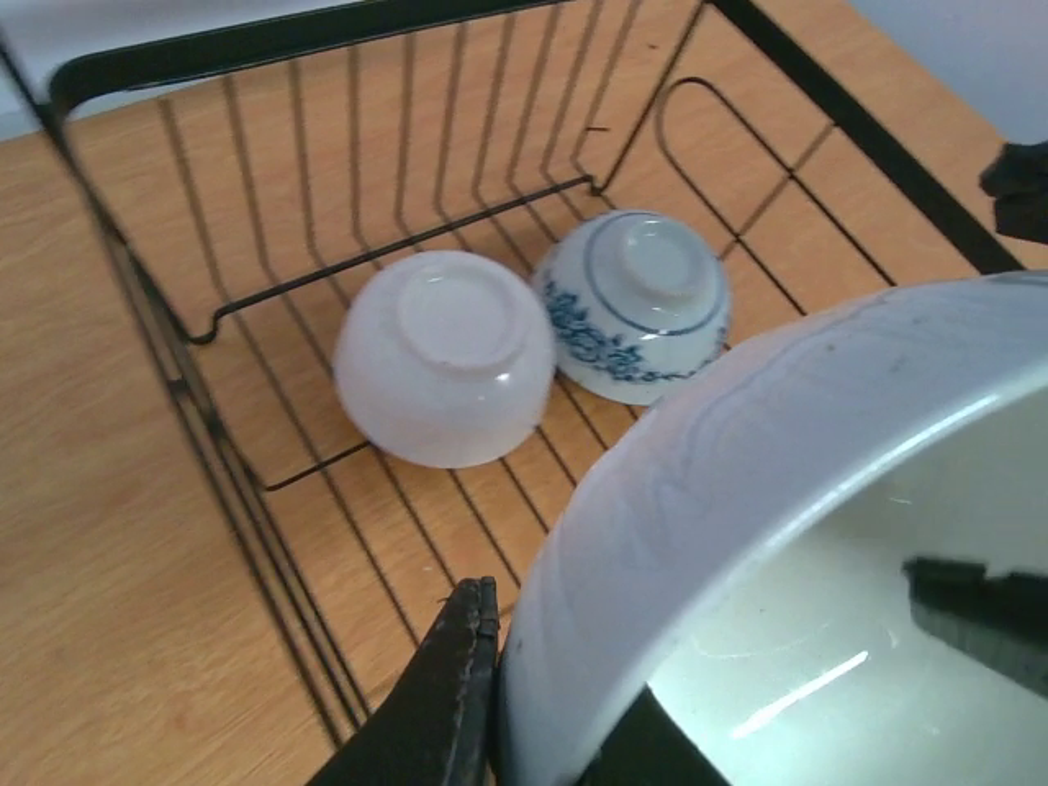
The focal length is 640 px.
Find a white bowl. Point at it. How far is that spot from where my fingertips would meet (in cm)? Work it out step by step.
Where the fingertips would meet: at (522, 615), depth ≈ 9.5 cm
White bowl: at (446, 343), depth ≈ 28.2 cm
Forward = object depth - fingertip depth = 28.2 - 9.5 = 18.7 cm
Right of the fingertips ≈ -3.2 cm
Down from the fingertips ≈ -5.4 cm
Distance = √(forward² + right² + down²) = √(18.7² + (-3.2)² + (-5.4)²) = 19.7 cm
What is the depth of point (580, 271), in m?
0.329
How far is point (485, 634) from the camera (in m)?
0.073
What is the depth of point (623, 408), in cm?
37.3
